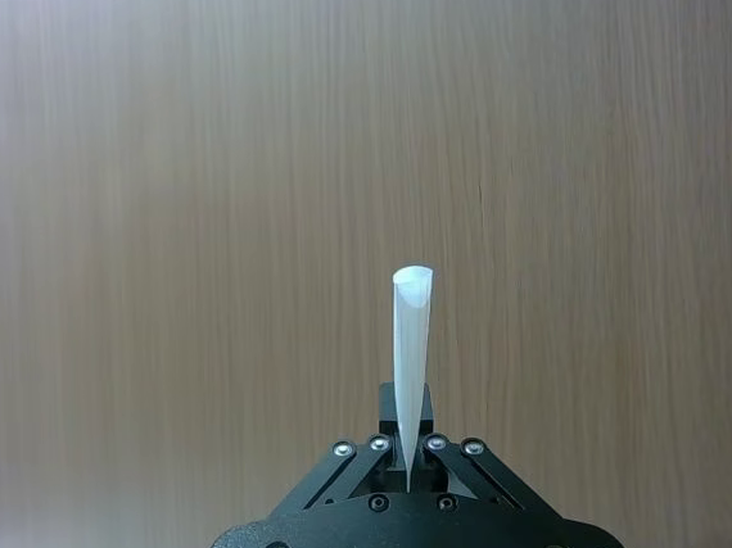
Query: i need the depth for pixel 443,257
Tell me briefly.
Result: That's 265 mm.
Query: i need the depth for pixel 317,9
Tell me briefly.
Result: That's 303 mm.
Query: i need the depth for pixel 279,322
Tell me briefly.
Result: That's 332 mm.
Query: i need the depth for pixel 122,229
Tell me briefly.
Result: That's 426 mm.
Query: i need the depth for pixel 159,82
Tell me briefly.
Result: That's 390 mm.
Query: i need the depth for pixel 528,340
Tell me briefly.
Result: That's 243 mm.
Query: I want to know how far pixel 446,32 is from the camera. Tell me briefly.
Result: Approximately 259 mm.
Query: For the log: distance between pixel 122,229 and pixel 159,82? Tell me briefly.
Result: The distance is about 125 mm.
